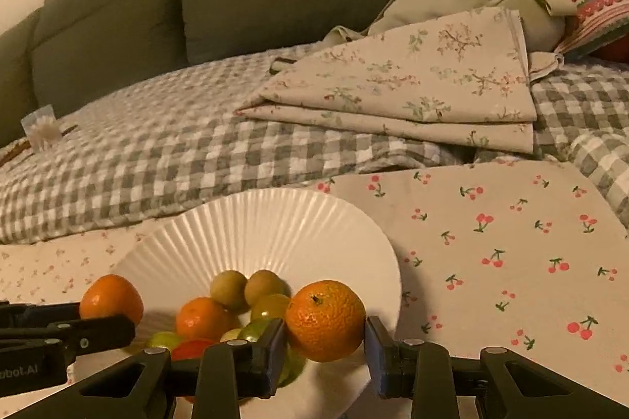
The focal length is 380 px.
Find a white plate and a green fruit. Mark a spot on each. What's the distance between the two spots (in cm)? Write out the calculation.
White plate: pixel (307, 236), depth: about 26.0 cm
Green fruit: pixel (262, 283), depth: about 23.6 cm
Offset in the image plane: about 4.1 cm
Depth offset = 26.0 - 23.6 = 2.4 cm
Straight-line distance = sqrt(offset in the image plane^2 + depth offset^2) = sqrt(4.1^2 + 2.4^2) = 4.8 cm
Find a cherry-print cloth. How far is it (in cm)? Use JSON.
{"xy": [515, 256], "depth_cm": 22.1}
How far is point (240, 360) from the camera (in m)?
0.095
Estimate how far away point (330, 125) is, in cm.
34.8
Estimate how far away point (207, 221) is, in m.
0.290
